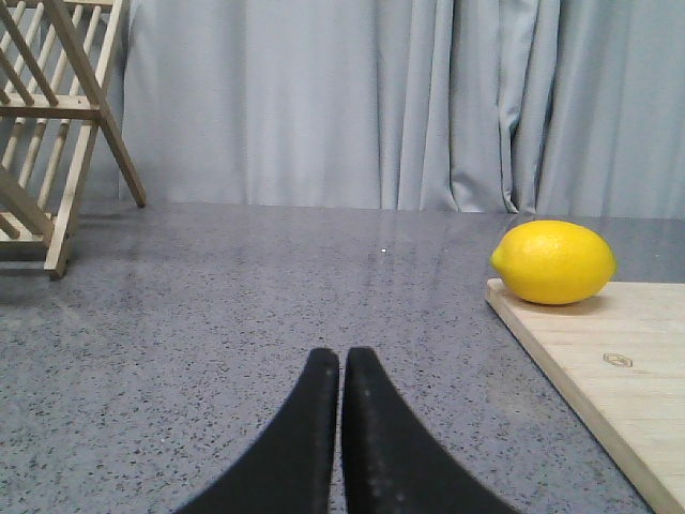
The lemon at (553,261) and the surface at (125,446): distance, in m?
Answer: 0.294 meters
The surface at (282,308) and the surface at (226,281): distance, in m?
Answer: 0.079 meters
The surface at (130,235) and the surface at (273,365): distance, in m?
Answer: 0.337 meters
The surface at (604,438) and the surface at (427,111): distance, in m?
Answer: 0.542 meters
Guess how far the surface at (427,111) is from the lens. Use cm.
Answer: 73.5 centimeters
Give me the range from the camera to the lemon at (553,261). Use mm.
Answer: 377 millimeters
